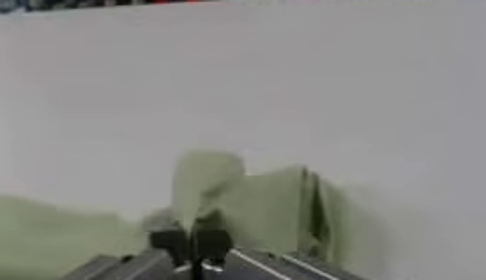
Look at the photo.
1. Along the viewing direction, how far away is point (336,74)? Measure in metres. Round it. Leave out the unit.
0.49
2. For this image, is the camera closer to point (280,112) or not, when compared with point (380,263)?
No.
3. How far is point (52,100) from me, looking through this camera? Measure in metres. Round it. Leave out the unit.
0.52
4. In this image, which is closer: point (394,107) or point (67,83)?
point (394,107)
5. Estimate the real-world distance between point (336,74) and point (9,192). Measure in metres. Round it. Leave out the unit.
0.27
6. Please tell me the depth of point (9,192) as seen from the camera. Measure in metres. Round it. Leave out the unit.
0.41
